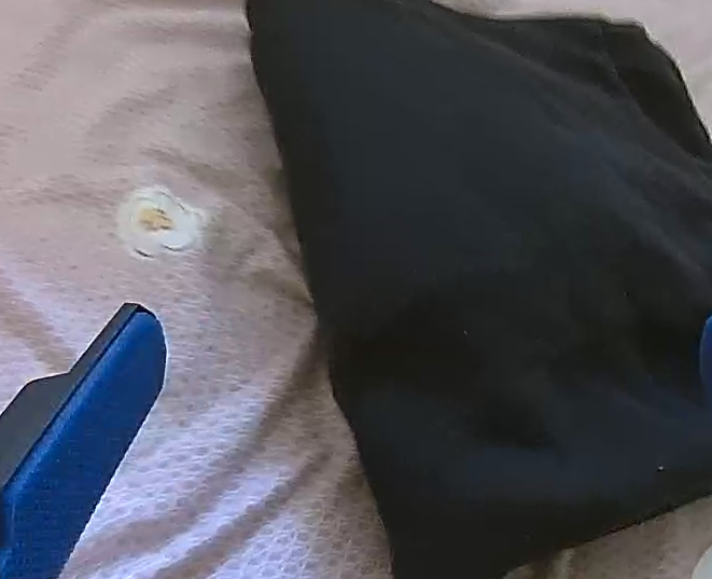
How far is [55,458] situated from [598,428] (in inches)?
5.59

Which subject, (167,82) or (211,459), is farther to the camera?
(167,82)

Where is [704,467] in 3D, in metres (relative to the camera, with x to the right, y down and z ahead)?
(0.103, 0.060, 0.179)

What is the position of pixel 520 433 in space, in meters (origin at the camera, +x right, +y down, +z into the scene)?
(0.042, 0.039, 0.168)

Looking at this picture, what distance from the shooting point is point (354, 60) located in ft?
0.741

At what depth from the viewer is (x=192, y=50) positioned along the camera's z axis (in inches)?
11.33

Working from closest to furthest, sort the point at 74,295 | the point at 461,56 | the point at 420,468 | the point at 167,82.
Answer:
the point at 420,468, the point at 74,295, the point at 461,56, the point at 167,82

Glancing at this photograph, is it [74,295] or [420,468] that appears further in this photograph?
[74,295]

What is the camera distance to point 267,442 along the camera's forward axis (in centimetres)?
19.5

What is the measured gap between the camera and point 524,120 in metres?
0.217

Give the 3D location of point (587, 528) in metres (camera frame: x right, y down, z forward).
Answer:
(0.059, 0.068, 0.165)

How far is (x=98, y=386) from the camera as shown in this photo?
9.5 centimetres

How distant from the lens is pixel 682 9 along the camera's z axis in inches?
16.99

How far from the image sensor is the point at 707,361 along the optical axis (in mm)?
106

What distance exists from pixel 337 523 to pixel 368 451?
26 millimetres

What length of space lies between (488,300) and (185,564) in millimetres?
111

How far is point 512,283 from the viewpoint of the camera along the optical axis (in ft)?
0.594

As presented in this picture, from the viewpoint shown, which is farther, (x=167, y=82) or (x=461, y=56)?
(x=167, y=82)

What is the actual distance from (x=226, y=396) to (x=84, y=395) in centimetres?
11.1

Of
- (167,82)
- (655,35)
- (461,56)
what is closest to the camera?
(461,56)

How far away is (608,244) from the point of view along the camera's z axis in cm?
19.4

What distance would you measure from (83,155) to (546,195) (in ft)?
0.570

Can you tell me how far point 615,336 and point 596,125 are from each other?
91 mm
